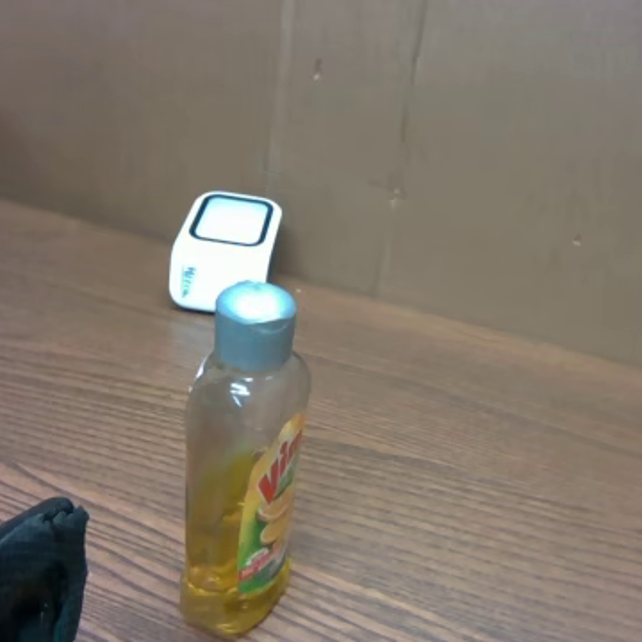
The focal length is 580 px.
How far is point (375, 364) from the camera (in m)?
0.52
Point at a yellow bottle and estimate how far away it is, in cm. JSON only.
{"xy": [254, 377], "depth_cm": 22.3}
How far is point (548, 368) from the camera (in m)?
0.57
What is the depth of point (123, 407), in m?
0.41
